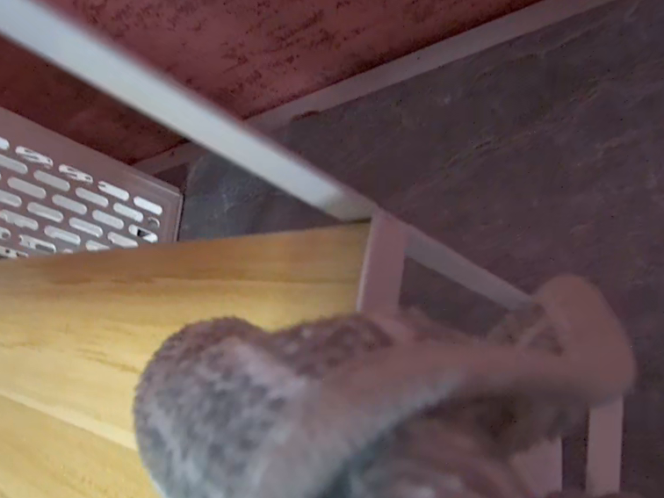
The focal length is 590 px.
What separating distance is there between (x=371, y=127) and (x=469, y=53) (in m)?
0.072

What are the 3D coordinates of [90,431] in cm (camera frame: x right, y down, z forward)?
(-7.9, 5.5, 19.0)

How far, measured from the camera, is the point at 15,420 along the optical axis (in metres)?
0.235

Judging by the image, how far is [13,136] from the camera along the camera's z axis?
42.2cm

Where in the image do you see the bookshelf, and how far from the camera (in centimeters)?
(42, 457), 20.8 centimeters

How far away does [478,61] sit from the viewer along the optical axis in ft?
1.108

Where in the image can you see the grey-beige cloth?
(387, 457)

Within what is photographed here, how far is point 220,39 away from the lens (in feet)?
1.404

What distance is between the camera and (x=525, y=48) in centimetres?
31.7

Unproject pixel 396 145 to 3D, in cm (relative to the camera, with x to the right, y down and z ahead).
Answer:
(3.9, -6.0, 36.4)

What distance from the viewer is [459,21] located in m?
0.375

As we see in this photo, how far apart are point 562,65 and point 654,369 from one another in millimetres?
145

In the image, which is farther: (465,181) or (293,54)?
(293,54)

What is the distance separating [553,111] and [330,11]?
0.163 metres

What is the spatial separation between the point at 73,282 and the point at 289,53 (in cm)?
25.7

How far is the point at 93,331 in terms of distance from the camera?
0.209m

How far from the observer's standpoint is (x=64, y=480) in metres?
0.192

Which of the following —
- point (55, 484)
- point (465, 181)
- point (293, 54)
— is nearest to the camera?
point (55, 484)

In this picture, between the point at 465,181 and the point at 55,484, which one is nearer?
the point at 55,484
